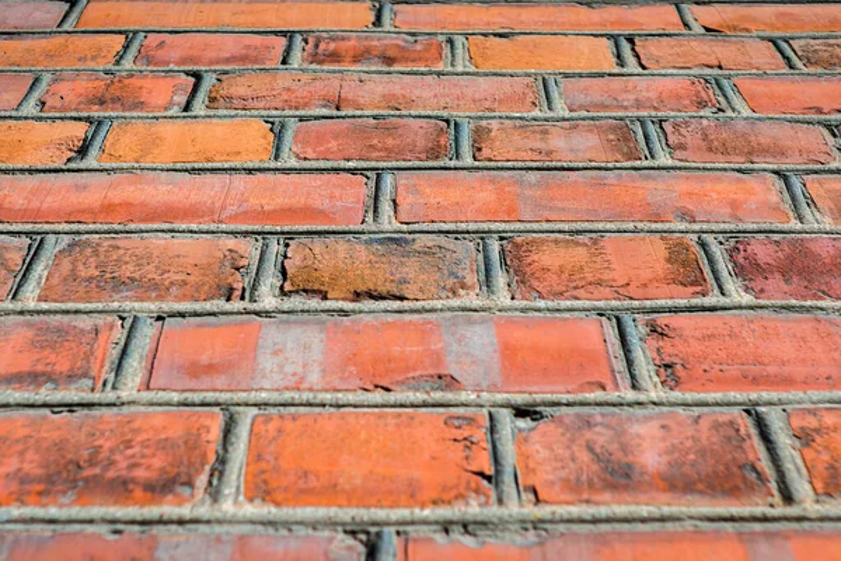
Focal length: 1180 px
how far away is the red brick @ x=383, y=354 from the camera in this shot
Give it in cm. 62.1 cm
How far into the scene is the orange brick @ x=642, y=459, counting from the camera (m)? 0.586 m
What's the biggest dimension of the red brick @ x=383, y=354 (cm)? 24.0 cm
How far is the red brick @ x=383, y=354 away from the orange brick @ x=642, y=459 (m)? 0.143 m
